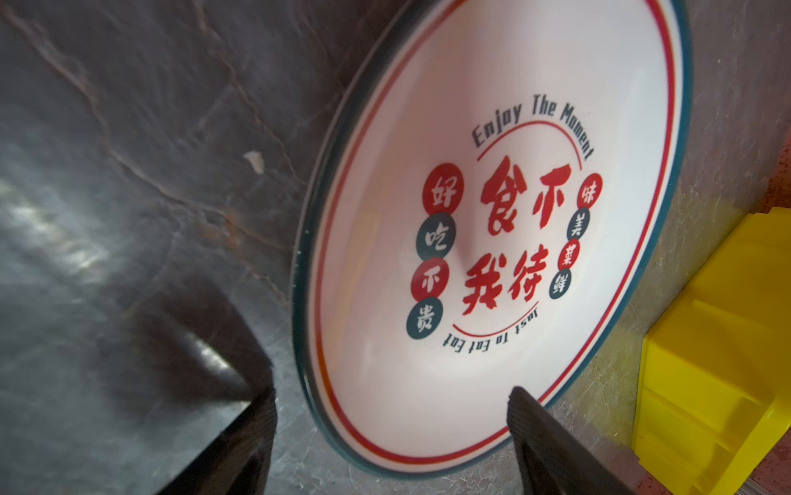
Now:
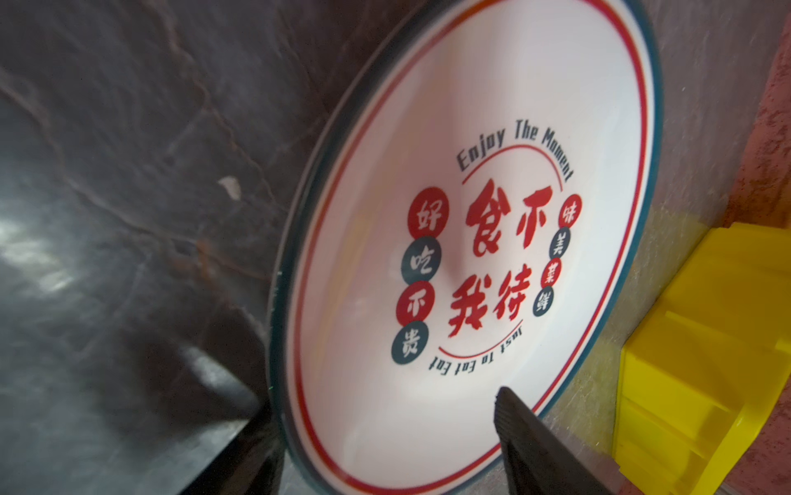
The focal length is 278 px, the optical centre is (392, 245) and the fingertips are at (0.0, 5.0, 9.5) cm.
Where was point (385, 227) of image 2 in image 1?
[400, 202]
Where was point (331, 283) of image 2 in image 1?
[348, 254]
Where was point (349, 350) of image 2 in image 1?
[365, 321]
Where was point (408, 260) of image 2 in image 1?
[423, 236]
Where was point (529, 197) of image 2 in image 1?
[546, 175]
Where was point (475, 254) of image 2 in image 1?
[489, 233]
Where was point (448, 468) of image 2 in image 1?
[460, 442]
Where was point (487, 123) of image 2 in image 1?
[503, 98]
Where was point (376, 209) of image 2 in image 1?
[391, 184]
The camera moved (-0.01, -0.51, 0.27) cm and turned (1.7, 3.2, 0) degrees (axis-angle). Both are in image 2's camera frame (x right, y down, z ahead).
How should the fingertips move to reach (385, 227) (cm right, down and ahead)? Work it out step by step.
In image 1: (400, 202)
Lens distortion: small, but non-square pixels can throw off triangulation
Depth by eye ≈ 8.8 cm
Right of the camera = (x − centre x) × depth / focal length = (385 − 392) × 8.8 / 278 = -0.2 cm
Down from the camera = (y − centre y) × depth / focal length = (227 − 245) × 8.8 / 278 = -0.6 cm
From the fingertips = (right, down, depth) − fingertips = (-0.2, -0.6, 8.8) − (0.0, 5.0, 9.5) = (-0.2, -5.6, -0.7) cm
Between the fingers? no
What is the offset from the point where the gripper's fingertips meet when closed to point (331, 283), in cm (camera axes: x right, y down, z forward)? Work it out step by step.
In image 1: (348, 254)
Lens distortion: small, but non-square pixels can throw off triangulation
Depth by eye ≈ 7.9 cm
Right of the camera = (x − centre x) × depth / focal length = (331 − 392) × 7.9 / 278 = -1.7 cm
Down from the camera = (y − centre y) × depth / focal length = (283 − 245) × 7.9 / 278 = 1.1 cm
From the fingertips = (right, down, depth) − fingertips = (-1.7, 1.1, 7.9) − (0.0, 5.0, 9.5) = (-1.7, -3.9, -1.6) cm
Between the fingers? no
